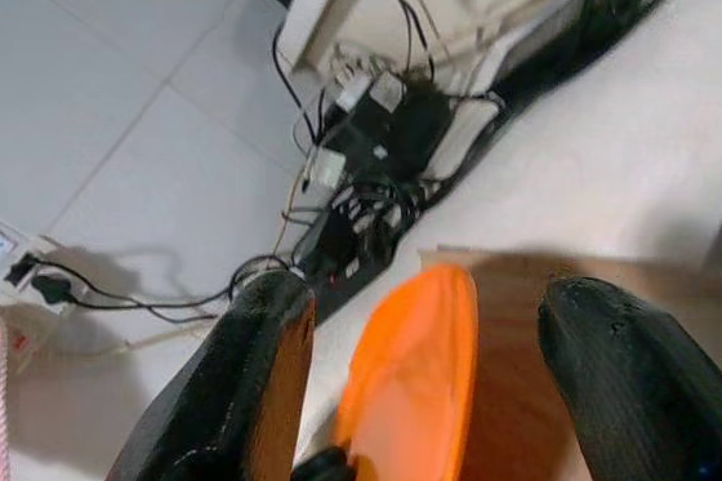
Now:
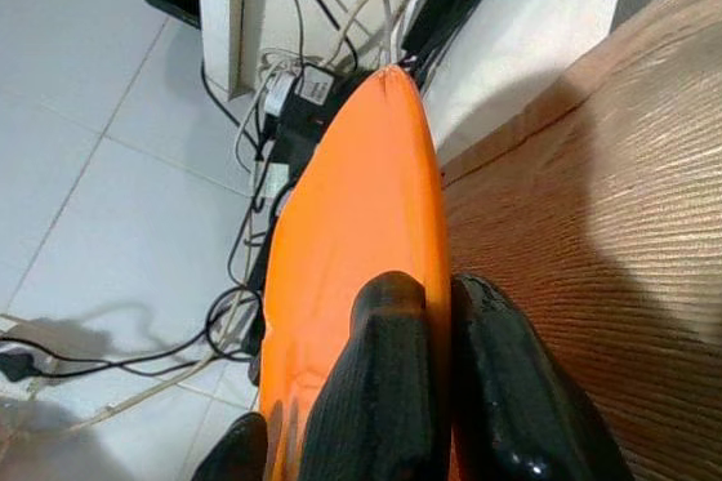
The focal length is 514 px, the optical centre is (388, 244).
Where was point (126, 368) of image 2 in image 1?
[153, 311]
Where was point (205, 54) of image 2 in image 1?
[284, 30]
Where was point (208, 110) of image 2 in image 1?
[268, 78]
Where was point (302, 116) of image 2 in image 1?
[371, 117]
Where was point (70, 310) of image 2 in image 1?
[106, 244]
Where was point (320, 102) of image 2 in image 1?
[390, 109]
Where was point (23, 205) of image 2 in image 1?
[79, 136]
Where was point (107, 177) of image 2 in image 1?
[163, 124]
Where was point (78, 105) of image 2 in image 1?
[147, 48]
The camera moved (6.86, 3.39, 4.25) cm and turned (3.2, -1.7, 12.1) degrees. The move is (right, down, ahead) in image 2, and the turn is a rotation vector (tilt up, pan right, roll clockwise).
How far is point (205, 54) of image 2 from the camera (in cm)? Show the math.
Match in image 1: (284, 30)
Lens distortion: small
With the camera's turn undone = (284, 30) rotated by (-3.2, 1.7, -12.1) degrees = (263, 88)
Shift in x = 263 - 205 = 58 px
Pixels from centre = 263 - 388 = -125 px
Depth = (focal length · move right - pixels from centre · move ahead) / shift = (514 · 6.86 - (-125) · 4.25) / 58 = (3526.04 - (-531.25)) / 58 = 4057.29 / 58 = 70.0 cm
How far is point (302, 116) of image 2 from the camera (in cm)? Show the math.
Match in image 1: (371, 117)
Lens distortion: small
With the camera's turn undone = (371, 117) rotated by (-3.2, 1.7, -12.1) degrees = (363, 152)
Shift in x = 363 - 302 = 61 px
Pixels from centre = 363 - 388 = -25 px
Depth = (focal length · move right - pixels from centre · move ahead) / shift = (514 · 6.86 - (-25) · 4.25) / 61 = (3526.04 - (-106.25)) / 61 = 3632.29 / 61 = 59.5 cm
